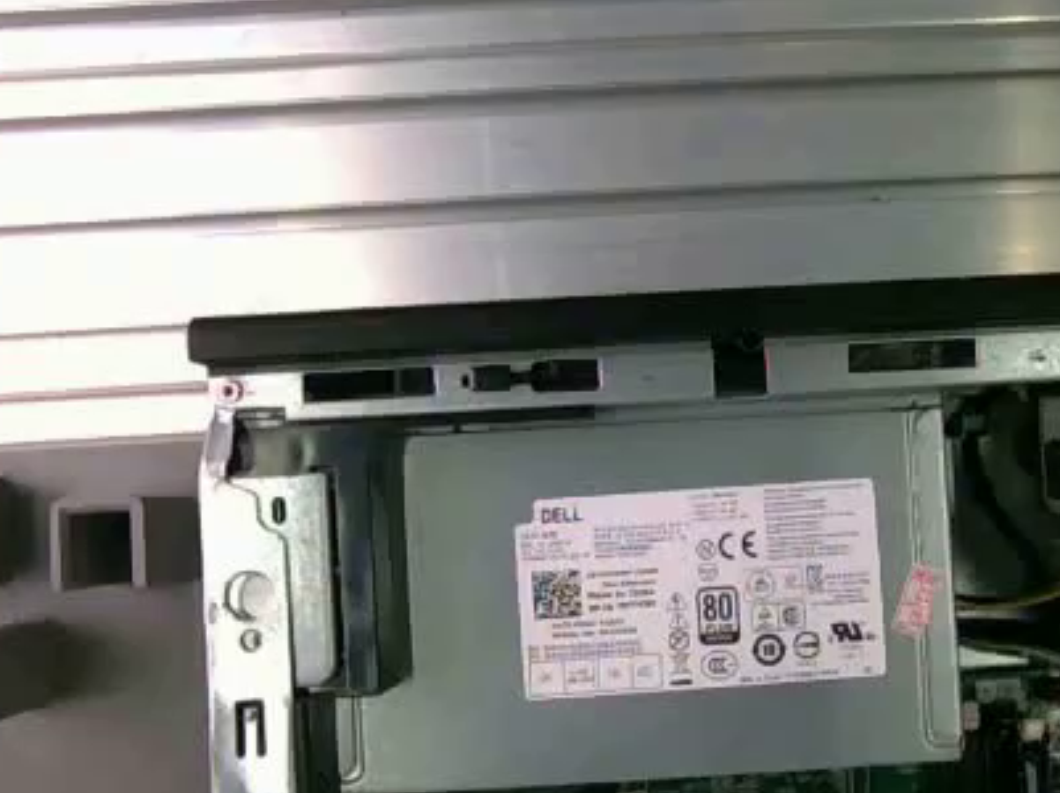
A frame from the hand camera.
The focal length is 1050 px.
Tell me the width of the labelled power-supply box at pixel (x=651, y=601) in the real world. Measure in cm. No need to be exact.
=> 8 centimetres
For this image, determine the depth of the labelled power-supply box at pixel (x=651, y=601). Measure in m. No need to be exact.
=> The camera is 0.22 metres from the labelled power-supply box at pixel (x=651, y=601).
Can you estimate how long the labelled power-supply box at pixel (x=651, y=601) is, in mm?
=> Probably 115 millimetres.
